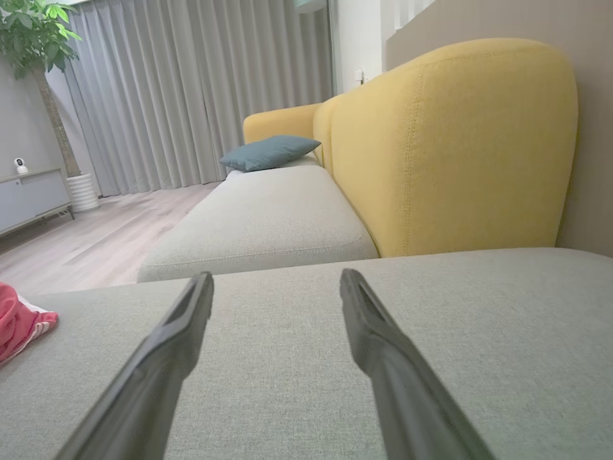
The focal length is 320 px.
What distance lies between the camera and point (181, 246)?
71.3 cm

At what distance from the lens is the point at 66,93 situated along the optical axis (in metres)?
3.36

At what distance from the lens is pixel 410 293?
15.09 inches

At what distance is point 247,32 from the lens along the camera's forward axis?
11.144 ft

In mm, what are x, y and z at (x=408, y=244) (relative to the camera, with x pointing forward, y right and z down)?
(634, 196, 29)

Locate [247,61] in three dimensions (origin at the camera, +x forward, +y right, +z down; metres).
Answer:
(3.476, -0.642, -1.819)

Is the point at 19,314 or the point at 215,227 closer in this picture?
the point at 19,314

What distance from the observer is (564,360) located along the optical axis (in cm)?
27.0

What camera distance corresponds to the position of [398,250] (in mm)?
655

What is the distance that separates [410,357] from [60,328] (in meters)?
0.47

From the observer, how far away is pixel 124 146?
3.66m

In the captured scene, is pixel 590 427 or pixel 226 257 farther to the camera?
pixel 226 257

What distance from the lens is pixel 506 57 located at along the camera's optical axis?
1.772 ft

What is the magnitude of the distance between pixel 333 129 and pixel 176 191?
2528 mm

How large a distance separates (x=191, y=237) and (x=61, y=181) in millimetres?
2793

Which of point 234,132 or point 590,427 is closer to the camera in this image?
point 590,427

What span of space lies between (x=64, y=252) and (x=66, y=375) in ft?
6.85

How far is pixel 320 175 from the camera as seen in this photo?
1.37 meters

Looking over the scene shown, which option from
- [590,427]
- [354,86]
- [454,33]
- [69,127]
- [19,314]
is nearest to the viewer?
[590,427]

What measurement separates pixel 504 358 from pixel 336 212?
597mm

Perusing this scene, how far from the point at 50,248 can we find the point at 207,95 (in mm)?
2349

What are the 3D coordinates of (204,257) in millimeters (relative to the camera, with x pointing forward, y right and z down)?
(678, -227, 60)

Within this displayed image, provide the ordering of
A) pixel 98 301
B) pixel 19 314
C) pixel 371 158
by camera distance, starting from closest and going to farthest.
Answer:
pixel 19 314 < pixel 98 301 < pixel 371 158
